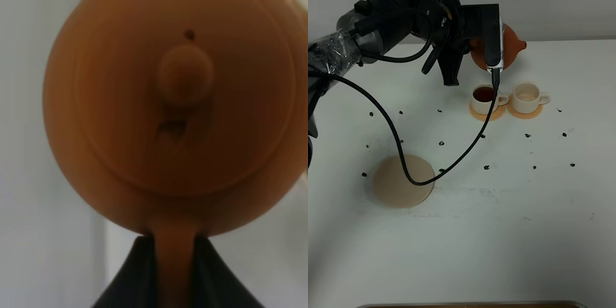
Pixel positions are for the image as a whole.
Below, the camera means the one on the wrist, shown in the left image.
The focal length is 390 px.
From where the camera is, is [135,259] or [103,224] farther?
[103,224]

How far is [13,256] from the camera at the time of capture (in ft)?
1.124

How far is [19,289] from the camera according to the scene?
1.132 ft

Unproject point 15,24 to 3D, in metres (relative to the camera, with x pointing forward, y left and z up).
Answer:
(0.350, 0.122, 0.114)

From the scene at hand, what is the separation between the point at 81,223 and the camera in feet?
1.166

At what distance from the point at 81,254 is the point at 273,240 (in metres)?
0.183

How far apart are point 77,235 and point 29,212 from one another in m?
0.047

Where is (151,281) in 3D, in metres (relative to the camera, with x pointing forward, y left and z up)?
(0.097, 0.001, -0.032)

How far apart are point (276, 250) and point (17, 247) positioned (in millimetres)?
220

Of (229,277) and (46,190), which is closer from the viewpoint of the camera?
(229,277)

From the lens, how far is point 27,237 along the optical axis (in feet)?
1.135

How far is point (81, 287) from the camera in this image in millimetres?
359

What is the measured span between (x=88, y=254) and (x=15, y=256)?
0.062 m

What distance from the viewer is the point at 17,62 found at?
345mm

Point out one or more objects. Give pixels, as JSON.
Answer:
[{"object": "brown teapot", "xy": [180, 115]}]

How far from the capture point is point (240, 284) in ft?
0.304

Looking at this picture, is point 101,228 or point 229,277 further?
point 101,228

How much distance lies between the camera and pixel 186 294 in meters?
0.100
